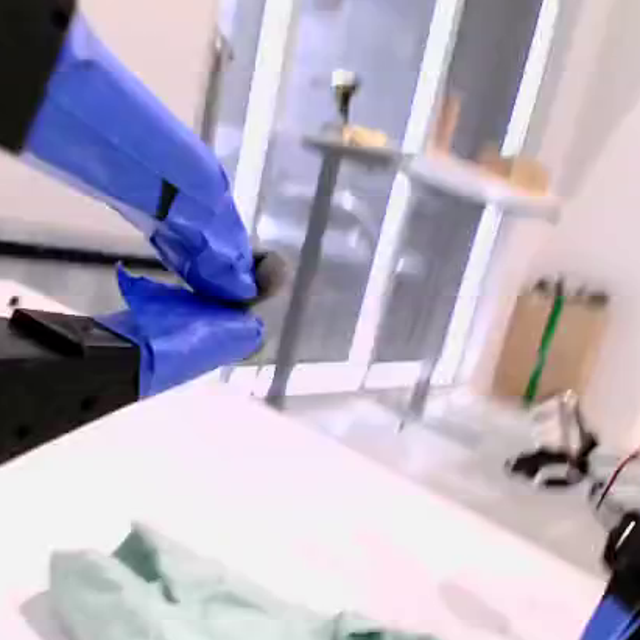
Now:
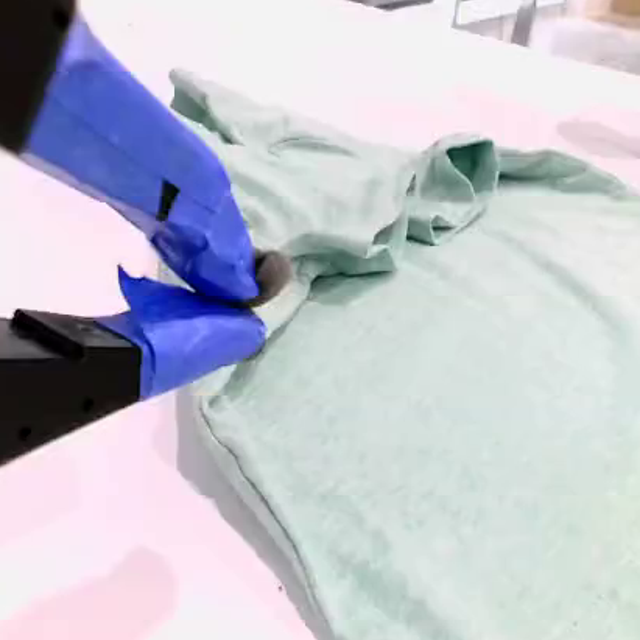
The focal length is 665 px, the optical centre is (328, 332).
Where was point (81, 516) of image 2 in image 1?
out of view
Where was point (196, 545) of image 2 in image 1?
out of view
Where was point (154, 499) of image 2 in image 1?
out of view
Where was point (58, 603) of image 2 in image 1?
out of view
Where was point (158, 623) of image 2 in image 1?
out of view
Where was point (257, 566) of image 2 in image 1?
out of view
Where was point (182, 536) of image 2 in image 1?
out of view
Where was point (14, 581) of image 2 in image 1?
out of view
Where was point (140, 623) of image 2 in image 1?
out of view
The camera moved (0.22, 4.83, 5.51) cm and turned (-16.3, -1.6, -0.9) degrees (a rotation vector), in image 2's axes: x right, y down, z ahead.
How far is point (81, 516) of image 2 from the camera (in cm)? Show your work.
Match in image 1: out of view, so can't triangulate
Depth ≈ 15.9 cm
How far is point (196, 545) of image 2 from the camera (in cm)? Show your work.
Match in image 1: out of view, so can't triangulate
Depth ≈ 15.4 cm
